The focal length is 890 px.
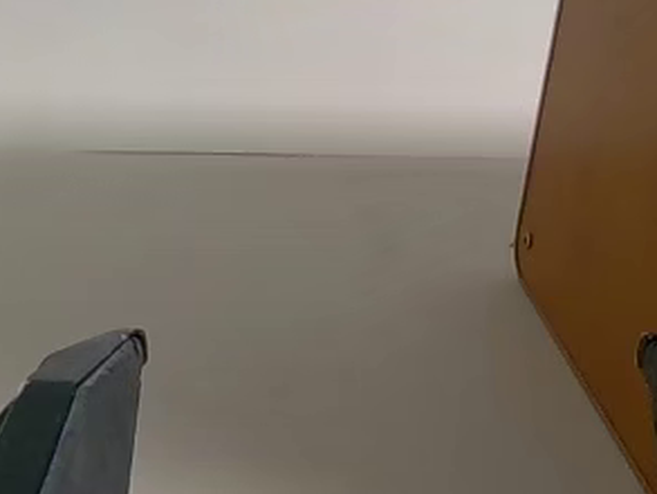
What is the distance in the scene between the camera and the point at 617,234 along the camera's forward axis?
0.735 ft

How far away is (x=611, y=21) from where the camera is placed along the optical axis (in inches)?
8.90

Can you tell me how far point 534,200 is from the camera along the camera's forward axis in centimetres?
27.5

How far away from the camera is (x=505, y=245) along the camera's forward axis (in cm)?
29.8
